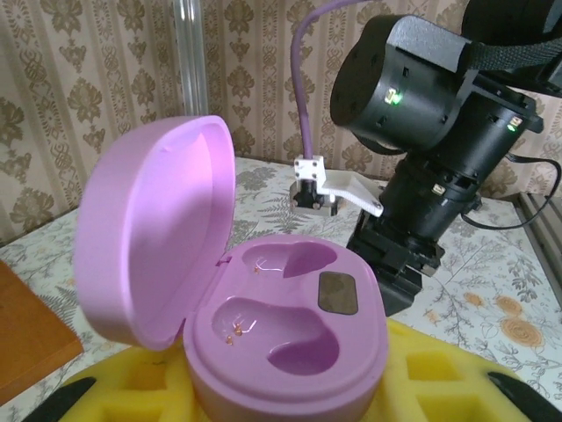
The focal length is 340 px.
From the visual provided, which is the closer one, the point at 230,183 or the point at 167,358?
the point at 167,358

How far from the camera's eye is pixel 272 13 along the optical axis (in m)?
0.688

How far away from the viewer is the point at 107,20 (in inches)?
22.75

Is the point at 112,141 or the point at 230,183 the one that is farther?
the point at 112,141

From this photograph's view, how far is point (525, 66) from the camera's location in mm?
189

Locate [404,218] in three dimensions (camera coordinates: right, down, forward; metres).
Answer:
(0.088, 0.005, 0.251)

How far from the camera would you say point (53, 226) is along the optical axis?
52.0 centimetres

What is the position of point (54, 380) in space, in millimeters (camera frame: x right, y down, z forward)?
(-204, 149, 300)

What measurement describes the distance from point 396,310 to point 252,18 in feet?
2.197

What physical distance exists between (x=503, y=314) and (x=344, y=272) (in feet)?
1.298

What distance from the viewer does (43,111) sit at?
507 mm

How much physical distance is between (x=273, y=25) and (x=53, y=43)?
398 millimetres

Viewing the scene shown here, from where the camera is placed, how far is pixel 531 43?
0.614 ft

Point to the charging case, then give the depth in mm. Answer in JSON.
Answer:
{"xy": [291, 325], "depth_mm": 67}

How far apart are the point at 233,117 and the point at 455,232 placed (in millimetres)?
553

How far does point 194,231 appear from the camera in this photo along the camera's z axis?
89 mm

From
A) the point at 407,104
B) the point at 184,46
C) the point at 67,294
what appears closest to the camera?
the point at 407,104

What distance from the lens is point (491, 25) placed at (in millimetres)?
212
